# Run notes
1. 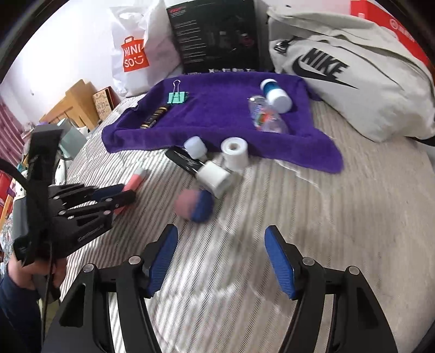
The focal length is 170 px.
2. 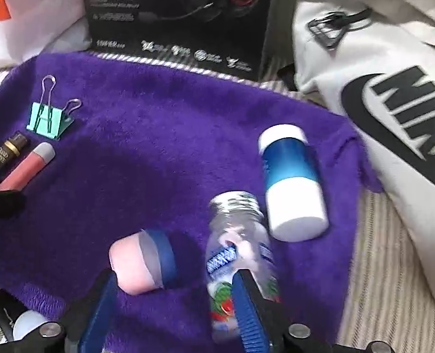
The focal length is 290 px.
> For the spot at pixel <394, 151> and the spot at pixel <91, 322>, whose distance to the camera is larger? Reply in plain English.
That would be the spot at pixel <394, 151>.
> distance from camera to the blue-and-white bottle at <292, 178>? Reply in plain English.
I'd estimate 171 mm.
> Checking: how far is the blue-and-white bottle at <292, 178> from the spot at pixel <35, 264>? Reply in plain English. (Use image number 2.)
Just about 174 mm.
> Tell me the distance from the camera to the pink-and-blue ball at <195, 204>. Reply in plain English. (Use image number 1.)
171 mm, roughly.
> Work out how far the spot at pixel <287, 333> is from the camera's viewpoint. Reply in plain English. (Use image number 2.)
Roughly 74 mm.
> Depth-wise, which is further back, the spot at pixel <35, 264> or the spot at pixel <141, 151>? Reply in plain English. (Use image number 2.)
The spot at pixel <141, 151> is the farther one.
